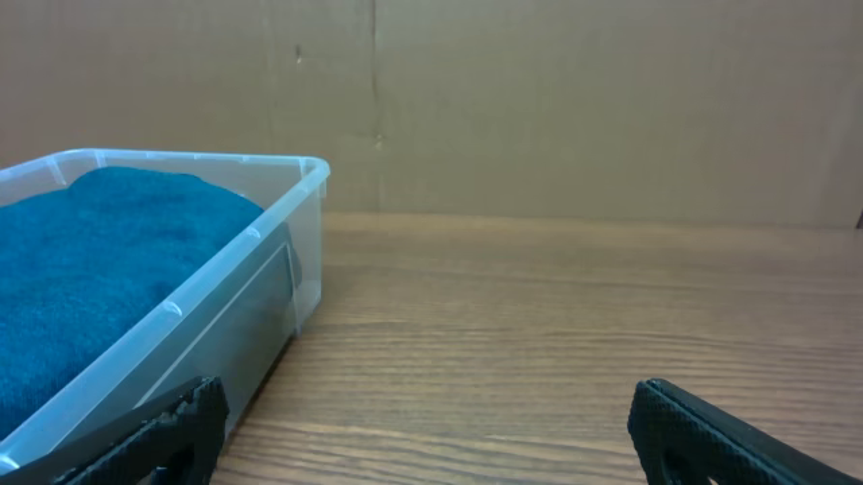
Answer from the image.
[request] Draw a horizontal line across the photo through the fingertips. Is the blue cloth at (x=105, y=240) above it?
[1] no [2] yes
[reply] [2]
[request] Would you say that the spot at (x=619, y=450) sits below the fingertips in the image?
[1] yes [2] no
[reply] [1]
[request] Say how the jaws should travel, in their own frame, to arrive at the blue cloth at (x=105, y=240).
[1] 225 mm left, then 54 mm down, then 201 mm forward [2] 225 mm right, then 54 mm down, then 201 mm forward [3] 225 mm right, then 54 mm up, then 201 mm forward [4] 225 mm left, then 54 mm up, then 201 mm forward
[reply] [1]
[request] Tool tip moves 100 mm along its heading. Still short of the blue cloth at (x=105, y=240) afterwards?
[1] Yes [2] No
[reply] [1]
